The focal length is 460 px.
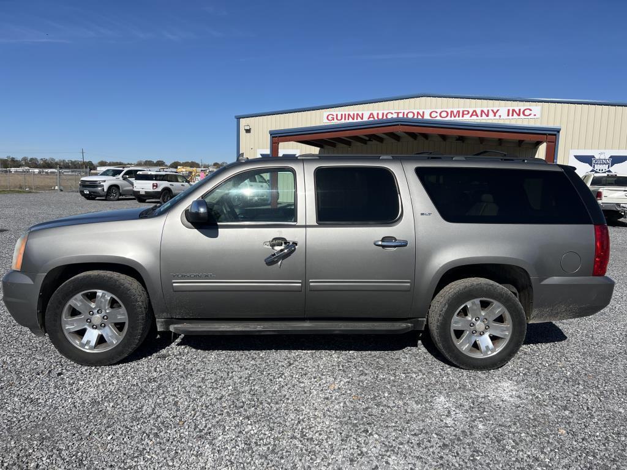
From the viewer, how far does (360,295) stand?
12.7 ft

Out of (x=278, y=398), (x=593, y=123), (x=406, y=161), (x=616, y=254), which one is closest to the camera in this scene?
(x=278, y=398)

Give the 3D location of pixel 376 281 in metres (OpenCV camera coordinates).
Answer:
(0.53, 0.38, 3.83)

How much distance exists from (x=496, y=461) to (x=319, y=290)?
174 centimetres

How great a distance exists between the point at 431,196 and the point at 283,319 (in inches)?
65.0

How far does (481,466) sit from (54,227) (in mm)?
3680

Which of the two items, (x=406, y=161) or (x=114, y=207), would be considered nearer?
(x=406, y=161)

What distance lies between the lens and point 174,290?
3812 mm

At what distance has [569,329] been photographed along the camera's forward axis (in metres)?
5.09

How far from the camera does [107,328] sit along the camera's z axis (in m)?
3.87

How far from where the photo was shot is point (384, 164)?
13.3 feet

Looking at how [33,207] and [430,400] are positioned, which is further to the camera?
[33,207]

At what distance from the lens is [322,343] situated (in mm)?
4543

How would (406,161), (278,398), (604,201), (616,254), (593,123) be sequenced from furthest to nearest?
(593,123)
(604,201)
(616,254)
(406,161)
(278,398)

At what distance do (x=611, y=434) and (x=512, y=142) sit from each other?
677 inches

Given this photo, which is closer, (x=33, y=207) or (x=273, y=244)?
(x=273, y=244)

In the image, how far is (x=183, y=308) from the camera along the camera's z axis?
387 cm

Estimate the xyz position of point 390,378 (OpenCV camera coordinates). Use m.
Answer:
(0.63, 1.18, 3.79)

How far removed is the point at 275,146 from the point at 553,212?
14.1 m

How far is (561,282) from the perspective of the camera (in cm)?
390

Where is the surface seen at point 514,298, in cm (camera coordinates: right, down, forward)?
(168, 53, 386)

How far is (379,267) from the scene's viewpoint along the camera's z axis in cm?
381

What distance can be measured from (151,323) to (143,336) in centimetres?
14
